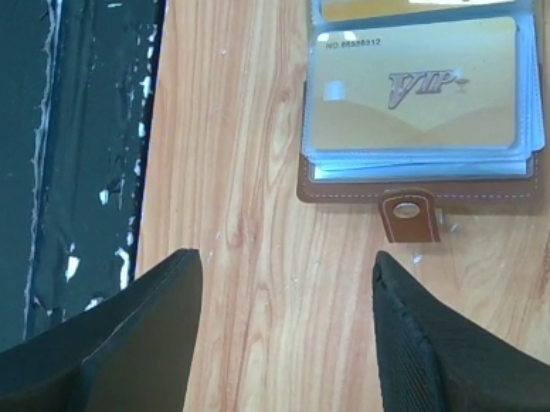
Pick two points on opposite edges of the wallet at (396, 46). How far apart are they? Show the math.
Real span ≈ 9.7 cm
Opposite edges: (311, 46), (540, 46)
Span in pixels = 540 − 311 = 229 px
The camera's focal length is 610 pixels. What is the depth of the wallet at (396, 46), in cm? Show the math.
Distance from the camera = focal length × real span / span in pixels = 610 × 9.7 / 229 = 25.8 cm
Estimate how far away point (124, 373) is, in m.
0.09
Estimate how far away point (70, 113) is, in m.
0.34
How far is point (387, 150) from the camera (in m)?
0.26
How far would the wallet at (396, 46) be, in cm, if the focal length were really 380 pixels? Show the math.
Distance from the camera = focal length × real span / span in pixels = 380 × 9.7 / 229 = 16.1 cm
